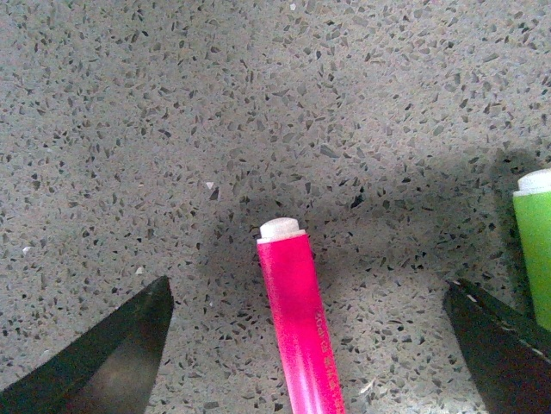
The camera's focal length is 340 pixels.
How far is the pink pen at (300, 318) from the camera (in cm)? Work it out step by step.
Actual size: about 1.6 cm
Edge pixels: (274, 324), (324, 313)
Size in pixels = sqrt((324 - 274)^2 + (324 - 313)^2) = 51 px
Depth = focal length * actual size / size in pixels = 340 * 1.6 / 51 = 10.7 cm
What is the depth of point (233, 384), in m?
0.115
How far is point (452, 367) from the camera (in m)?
0.106
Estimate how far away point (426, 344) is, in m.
0.107
